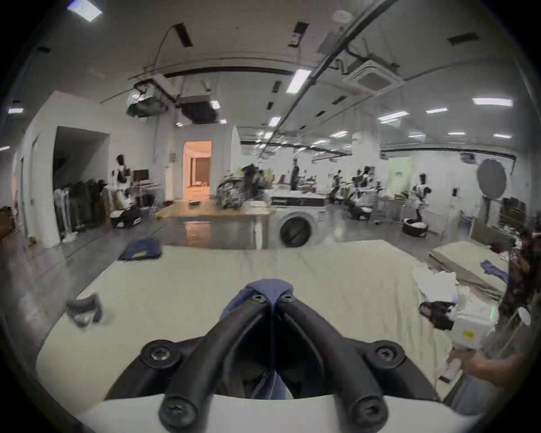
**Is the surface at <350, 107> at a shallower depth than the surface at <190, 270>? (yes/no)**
No.

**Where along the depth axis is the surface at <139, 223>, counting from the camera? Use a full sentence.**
The camera's distance to the surface at <139, 223> comes out to 2.88 metres.

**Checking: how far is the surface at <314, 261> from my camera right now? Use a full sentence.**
Measured from the camera, the surface at <314, 261> is 0.89 metres away.

